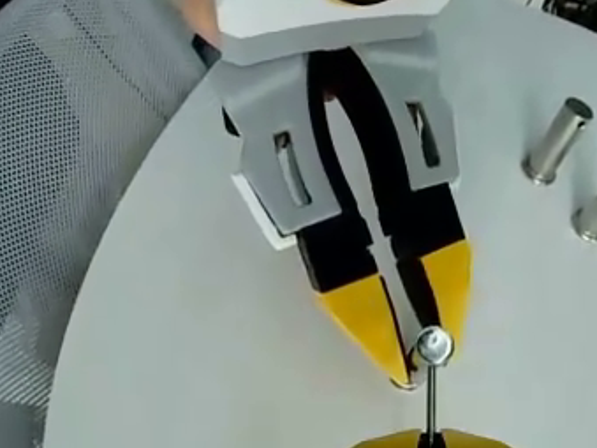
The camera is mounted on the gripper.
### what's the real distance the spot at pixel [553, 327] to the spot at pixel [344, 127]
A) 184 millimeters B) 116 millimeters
A) 184 millimeters

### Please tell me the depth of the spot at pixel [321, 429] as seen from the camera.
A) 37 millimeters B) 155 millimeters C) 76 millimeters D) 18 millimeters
B) 155 millimeters

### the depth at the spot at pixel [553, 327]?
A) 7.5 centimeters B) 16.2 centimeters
B) 16.2 centimeters

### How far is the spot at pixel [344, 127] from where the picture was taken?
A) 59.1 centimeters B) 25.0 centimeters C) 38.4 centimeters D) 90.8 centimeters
B) 25.0 centimeters

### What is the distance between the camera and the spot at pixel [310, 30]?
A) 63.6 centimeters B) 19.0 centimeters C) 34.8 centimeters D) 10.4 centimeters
D) 10.4 centimeters

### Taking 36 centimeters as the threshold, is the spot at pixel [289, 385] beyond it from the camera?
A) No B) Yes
A) No

